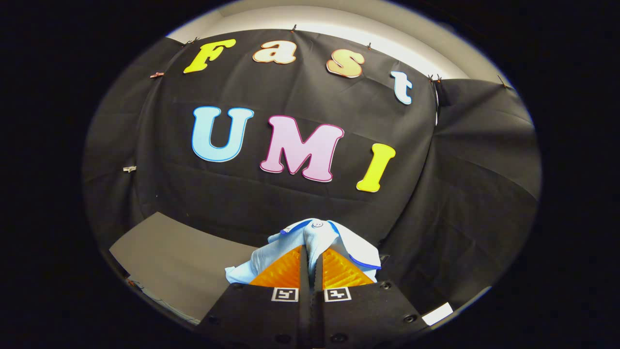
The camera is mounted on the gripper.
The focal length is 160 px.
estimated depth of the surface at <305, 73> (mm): 615
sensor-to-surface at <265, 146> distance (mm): 707
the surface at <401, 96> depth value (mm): 703
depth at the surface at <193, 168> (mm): 678
